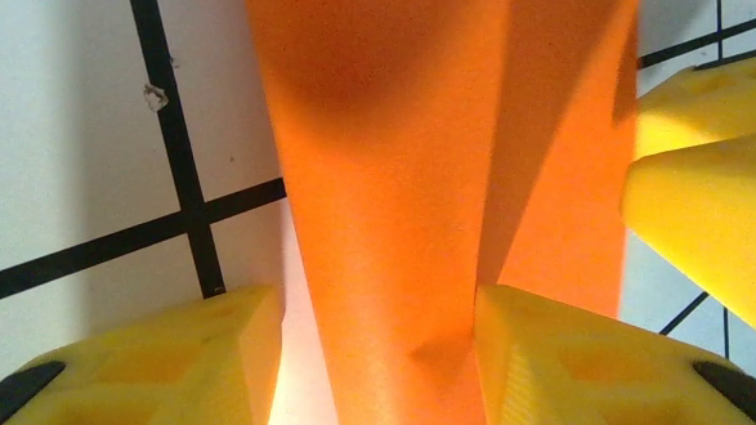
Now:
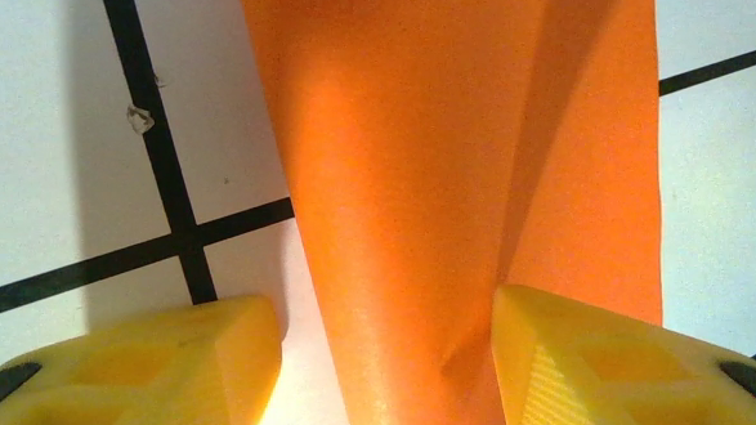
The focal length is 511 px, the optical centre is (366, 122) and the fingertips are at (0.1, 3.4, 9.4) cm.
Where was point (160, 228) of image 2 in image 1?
[169, 207]
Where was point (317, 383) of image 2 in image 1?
[313, 364]
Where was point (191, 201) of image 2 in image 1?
[200, 179]
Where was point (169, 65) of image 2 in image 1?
[184, 49]
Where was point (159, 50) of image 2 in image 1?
[175, 35]
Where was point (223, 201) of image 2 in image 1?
[230, 178]
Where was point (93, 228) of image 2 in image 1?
[104, 208]
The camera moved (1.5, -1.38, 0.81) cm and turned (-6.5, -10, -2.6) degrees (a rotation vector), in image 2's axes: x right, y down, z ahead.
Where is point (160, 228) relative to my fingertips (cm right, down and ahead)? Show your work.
Match in image 1: (169, 207)
Lens distortion: small
Corrected for the turn = (169, 207) rotated by (6.5, 10, 2.6) degrees = (265, 139)
Parallax in x = 265 - 160 = 105 px
Pixels from centre = 265 - 366 = -101 px
Depth = (focal length · move right - pixels from centre · move ahead) / parallax = (511 · 1.5 - (-101) · 0.81) / 105 = (766.5 - (-81.81)) / 105 = 848.31 / 105 = 8.1 cm
Right of the camera = (x - centre x) · depth / focal length = (160 - 366) · 8.1 / 511 = -3.3 cm
Down from the camera = (y - centre y) · depth / focal length = (228 - 122) · 8.1 / 511 = 1.7 cm
Offset = (right, down, depth) - fingertips = (-3.3, 1.7, 8.1) - (0.1, 3.4, 9.4) = (-3.4, -1.7, -1.3) cm
Would closing now pinch that exact spot? no
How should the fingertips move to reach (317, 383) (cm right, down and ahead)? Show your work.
Match in image 1: (313, 364)
Lens distortion: small
Corrected for the turn = (313, 364) rotated by (6.5, 10, 2.6) degrees = (394, 295)
Parallax in y = 295 - 383 = -88 px
Pixels from centre = 295 - 122 = 173 px
Depth = (focal length · move down - pixels from centre · move ahead) / parallax = (511 · (-1.38) - 173 · 0.81) / (-88) = (-705.18 - 140.13) / (-88) = -845.31 / (-88) = 9.6 cm
Right of the camera = (x - centre x) · depth / focal length = (317 - 366) · 9.6 / 511 = -0.9 cm
Down from the camera = (y - centre y) · depth / focal length = (383 - 122) · 9.6 / 511 = 4.9 cm
Offset = (right, down, depth) - fingertips = (-0.9, 4.9, 9.6) - (0.1, 3.4, 9.4) = (-1.0, 1.5, 0.2) cm
Would closing now pinch that exact spot? maybe
